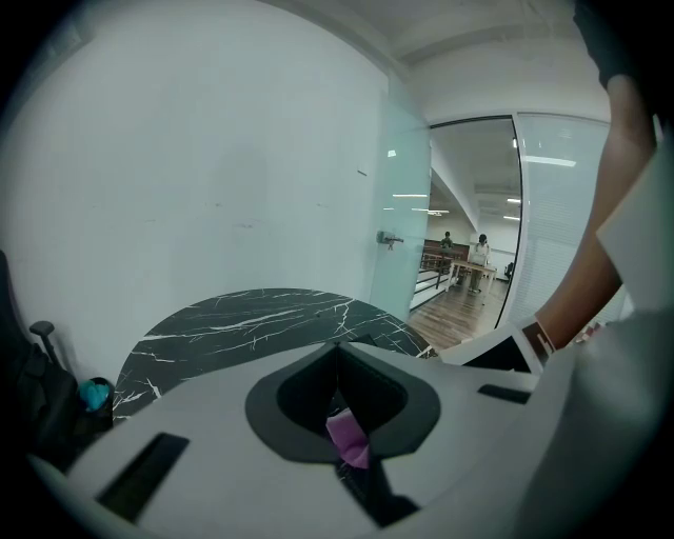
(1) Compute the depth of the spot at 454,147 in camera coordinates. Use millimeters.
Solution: 1888 millimeters
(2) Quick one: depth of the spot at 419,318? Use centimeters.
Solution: 215.6 centimeters
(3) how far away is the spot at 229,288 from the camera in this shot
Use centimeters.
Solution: 61.5 centimeters
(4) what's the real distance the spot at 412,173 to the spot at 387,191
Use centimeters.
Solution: 41.6 centimeters
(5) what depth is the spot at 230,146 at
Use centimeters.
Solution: 49.3 centimeters
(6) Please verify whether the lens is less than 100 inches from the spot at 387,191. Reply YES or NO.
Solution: YES
